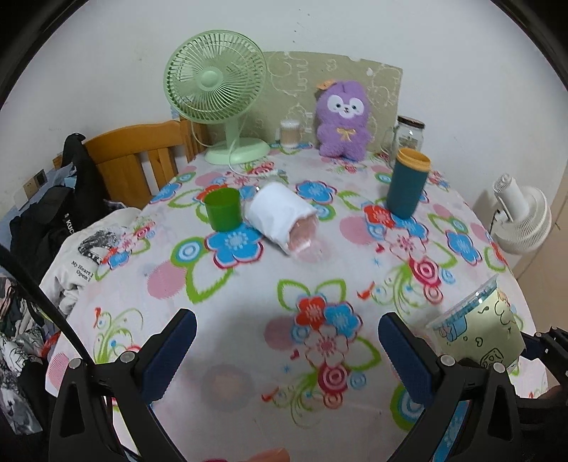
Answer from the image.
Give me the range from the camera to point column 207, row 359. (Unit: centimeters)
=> 17
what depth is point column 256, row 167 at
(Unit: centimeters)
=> 46
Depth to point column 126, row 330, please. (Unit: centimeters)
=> 18
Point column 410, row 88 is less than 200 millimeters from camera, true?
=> No.
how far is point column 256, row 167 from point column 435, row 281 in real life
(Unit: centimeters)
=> 41
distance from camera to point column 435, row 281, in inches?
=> 9
